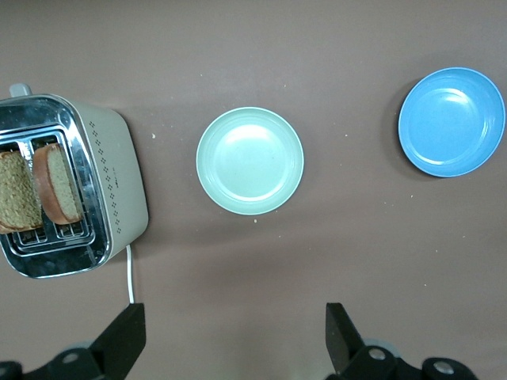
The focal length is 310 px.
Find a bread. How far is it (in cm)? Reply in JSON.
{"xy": [57, 193], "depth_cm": 38.2}
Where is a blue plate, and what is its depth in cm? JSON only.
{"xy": [451, 124], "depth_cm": 57.9}
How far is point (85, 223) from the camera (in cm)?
42.4
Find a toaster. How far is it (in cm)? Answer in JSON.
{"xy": [92, 134], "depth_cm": 42.8}
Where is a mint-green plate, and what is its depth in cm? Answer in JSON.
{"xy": [250, 161], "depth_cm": 58.6}
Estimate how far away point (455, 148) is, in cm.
58.5
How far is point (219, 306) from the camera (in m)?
0.640
